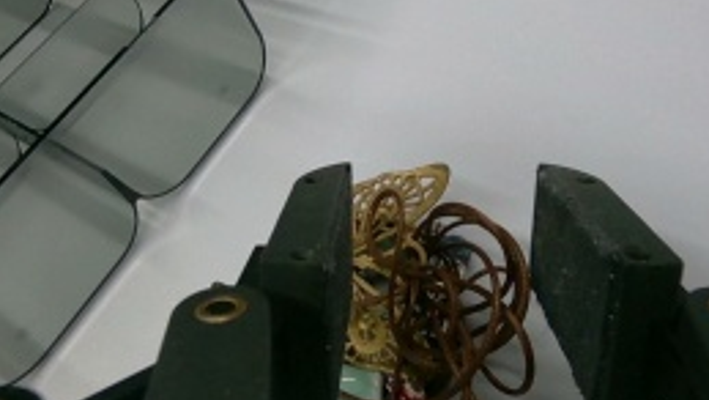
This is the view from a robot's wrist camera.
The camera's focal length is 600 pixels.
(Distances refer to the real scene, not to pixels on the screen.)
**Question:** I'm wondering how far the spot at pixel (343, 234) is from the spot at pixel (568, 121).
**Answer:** 8.9 centimetres

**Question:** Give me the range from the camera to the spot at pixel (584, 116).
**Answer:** 15.0 centimetres

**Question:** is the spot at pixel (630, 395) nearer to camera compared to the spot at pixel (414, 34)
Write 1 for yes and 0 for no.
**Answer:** 1

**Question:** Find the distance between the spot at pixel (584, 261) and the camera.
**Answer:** 7.6 centimetres

